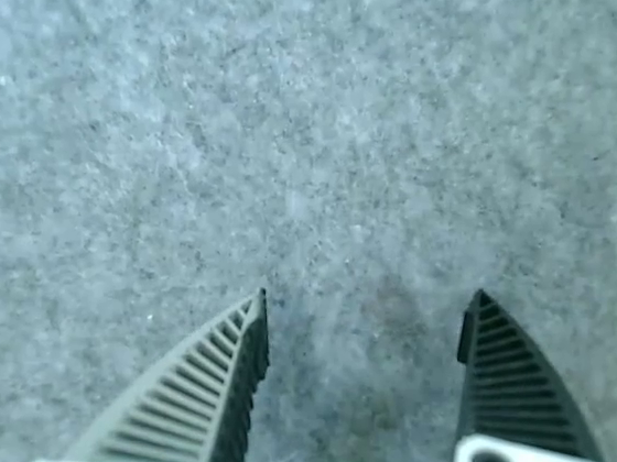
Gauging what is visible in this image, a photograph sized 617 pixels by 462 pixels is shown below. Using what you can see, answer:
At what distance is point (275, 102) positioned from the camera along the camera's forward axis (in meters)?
0.142

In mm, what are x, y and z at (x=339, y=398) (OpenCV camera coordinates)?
(9, 49, 143)

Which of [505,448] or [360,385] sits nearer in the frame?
[505,448]

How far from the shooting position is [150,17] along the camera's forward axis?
141 millimetres

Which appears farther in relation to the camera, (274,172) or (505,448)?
(274,172)

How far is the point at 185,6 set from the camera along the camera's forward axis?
14.1 centimetres

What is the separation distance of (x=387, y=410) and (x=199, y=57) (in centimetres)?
11.4

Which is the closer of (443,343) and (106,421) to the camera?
(106,421)

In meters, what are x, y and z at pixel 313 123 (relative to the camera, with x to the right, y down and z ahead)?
(0.001, -0.031, 0.142)

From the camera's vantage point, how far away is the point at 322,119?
14.2 cm

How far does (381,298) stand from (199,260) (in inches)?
2.10

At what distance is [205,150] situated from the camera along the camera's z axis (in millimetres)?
141

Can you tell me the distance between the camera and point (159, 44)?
141 mm

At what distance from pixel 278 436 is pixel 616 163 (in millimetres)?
127

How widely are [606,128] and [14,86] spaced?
168mm

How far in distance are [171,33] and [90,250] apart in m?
0.064

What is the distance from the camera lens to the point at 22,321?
14.0 cm

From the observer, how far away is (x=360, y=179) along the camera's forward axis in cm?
14.3

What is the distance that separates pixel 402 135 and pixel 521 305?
0.061m

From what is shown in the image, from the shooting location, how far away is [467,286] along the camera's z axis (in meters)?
0.144

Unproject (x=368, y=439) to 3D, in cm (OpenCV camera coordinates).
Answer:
(1.8, 6.1, 14.3)
